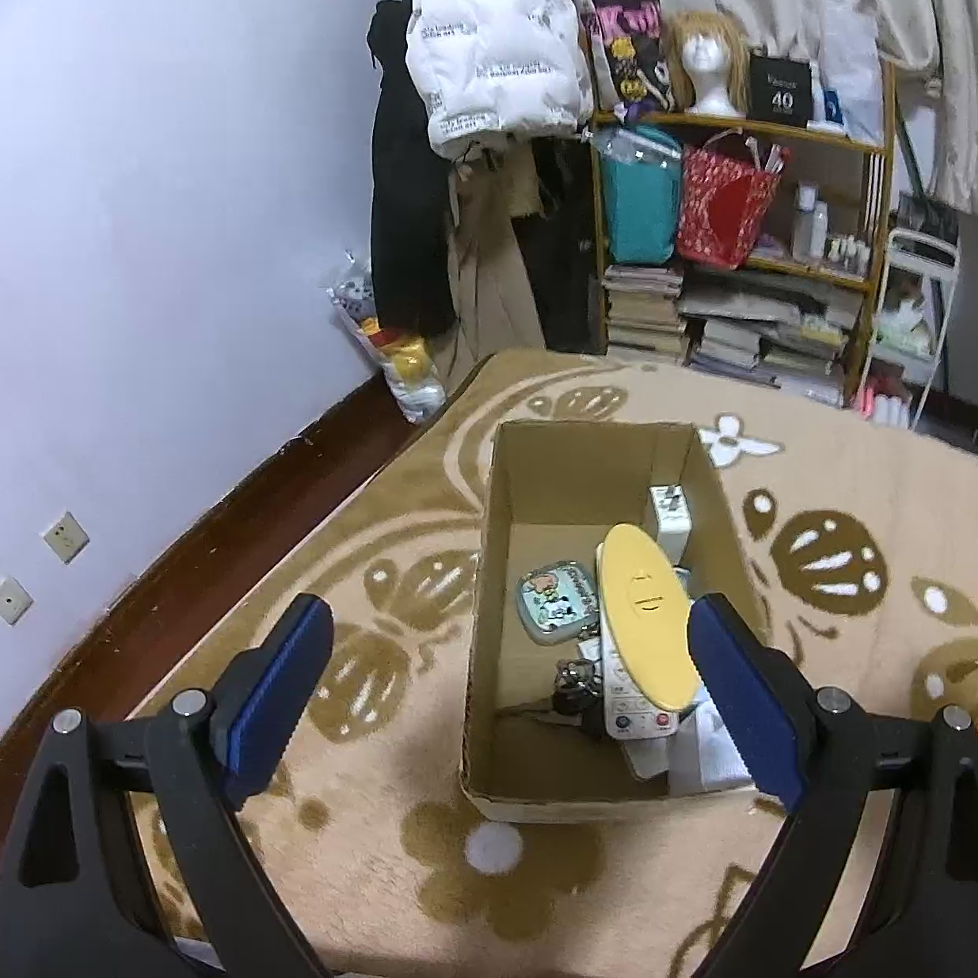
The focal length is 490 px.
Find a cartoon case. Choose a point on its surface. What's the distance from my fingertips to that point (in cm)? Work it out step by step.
Where the fingertips would meet: pixel (509, 593), depth ≈ 13.1 cm
Cartoon case: pixel (555, 597), depth ≈ 33.2 cm
Forward = object depth - fingertip depth = 33.2 - 13.1 = 20.1 cm
Right of the fingertips ≈ 3.2 cm
Down from the fingertips ≈ 5.7 cm
Straight-line distance = √(forward² + right² + down²) = √(20.1² + 3.2² + 5.7²) = 21.1 cm
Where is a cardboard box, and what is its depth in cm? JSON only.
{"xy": [564, 479], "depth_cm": 37.8}
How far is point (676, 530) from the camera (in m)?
0.340
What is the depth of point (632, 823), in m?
0.232
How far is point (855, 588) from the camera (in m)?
0.327
